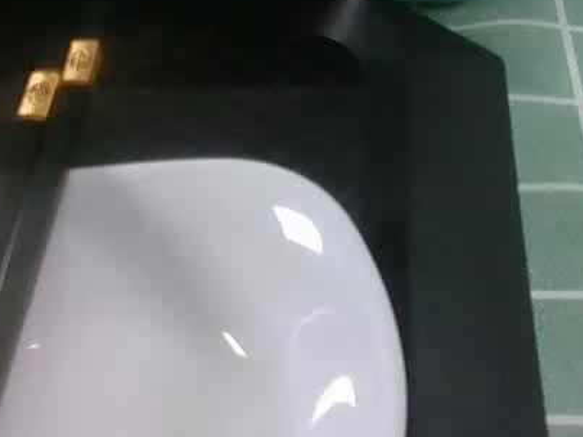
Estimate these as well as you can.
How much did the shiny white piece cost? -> The photo doesn't show what it cost, so I can't tell.
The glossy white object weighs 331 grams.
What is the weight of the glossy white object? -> It weighs 331 grams.
Compute the depth of the plate @ (x=171, y=418) in camera coordinates. In m, please. No need to be exact. -> approx. 0.29 m
Compare the depth of the surface at (x=508, y=388) and the surface at (x=317, y=16). Which is farther? -> the surface at (x=317, y=16)
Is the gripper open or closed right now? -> I can't tell, because no gripper fingers can be clearly made out in this view.
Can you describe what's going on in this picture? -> A glossy, rounded white object, perhaps a dish or basin, fills much of the lower left, with bright reflections on its surface. It is surrounded by something black, with two small gold-coloured pieces at the upper left. A green surface with a pale grid of lines runs along the right side.
Taking 0.2 m as the threshold, is the surface at (x=428, y=55) beyond it from the camera? Yes or no? -> yes
Along the camera's depth axis, how much farther is the surface at (x=530, y=31) than the surface at (x=301, y=384), in m? No need to be exact. -> approx. 0.14 m
